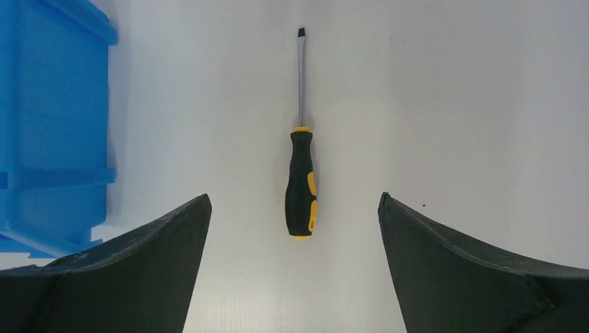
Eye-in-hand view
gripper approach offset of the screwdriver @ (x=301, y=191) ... 0.071 m
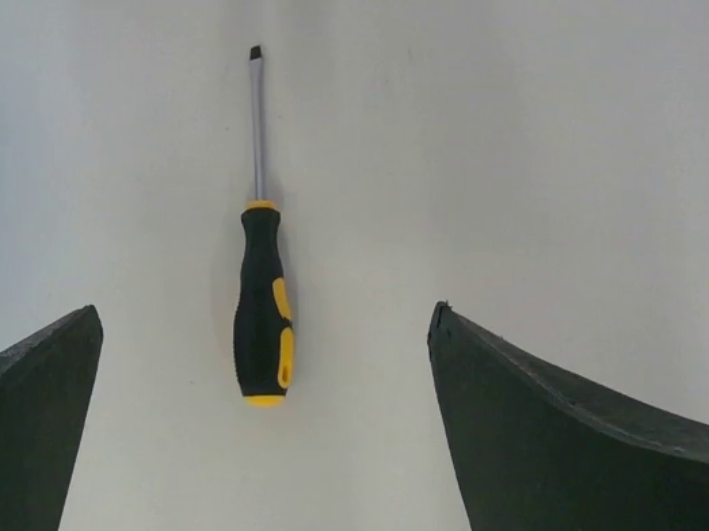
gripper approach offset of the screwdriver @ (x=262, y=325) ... 0.069 m
